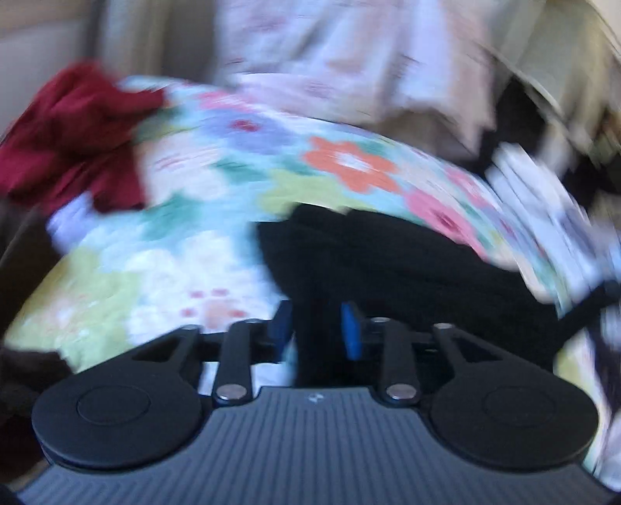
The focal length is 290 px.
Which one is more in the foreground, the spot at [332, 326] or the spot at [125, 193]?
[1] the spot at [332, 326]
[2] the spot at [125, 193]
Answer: 1
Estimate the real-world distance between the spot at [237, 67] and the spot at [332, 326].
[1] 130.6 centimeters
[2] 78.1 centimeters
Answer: 2
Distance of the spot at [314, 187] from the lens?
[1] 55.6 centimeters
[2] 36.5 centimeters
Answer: 2
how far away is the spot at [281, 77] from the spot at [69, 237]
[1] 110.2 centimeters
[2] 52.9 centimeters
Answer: 2
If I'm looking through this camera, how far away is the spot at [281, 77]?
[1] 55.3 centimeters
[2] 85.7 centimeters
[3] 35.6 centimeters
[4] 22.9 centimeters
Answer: 1
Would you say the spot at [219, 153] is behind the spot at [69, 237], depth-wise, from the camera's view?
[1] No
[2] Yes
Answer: 2
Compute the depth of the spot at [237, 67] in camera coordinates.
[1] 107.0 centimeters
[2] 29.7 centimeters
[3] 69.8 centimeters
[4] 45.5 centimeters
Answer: 3
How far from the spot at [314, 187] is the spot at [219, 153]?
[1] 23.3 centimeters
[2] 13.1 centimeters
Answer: 2
